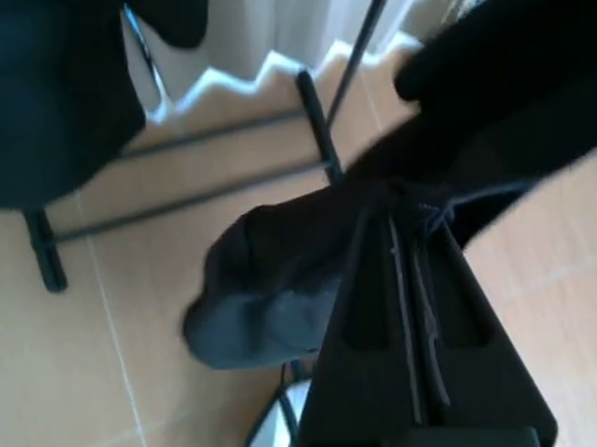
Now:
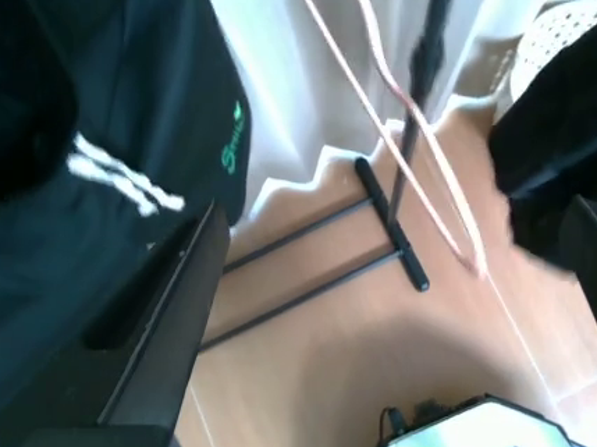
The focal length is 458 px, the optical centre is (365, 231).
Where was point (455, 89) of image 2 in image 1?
[403, 25]
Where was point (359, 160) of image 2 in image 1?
[303, 74]
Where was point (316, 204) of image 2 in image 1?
[253, 107]
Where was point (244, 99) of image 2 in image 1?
out of view
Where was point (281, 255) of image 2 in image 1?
[210, 148]
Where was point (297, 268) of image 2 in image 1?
[224, 163]
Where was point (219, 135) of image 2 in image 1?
out of view
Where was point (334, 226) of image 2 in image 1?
[268, 130]
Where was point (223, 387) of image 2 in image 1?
[129, 266]
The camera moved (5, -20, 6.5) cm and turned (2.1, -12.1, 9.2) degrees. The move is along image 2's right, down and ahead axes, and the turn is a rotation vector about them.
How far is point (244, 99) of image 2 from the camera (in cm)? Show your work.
In image 1: out of view, so can't triangulate
Depth ≈ 64.9 cm
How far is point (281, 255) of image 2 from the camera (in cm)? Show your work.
In image 1: (210, 148)
Lens distortion: small
Corrected for the turn = (210, 148) rotated by (-2.1, 12.1, -9.2) degrees = (303, 186)
Parallax in y = 186 - 255 = -69 px
Pixels from centre = 186 - 231 = -45 px
Depth = (focal length · move down - pixels from centre · move ahead) / parallax = (458 · (-20) - (-45) · 6.5) / (-69) = (-9160 - (-292.5)) / (-69) = -8867.5 / (-69) = 128.5 cm
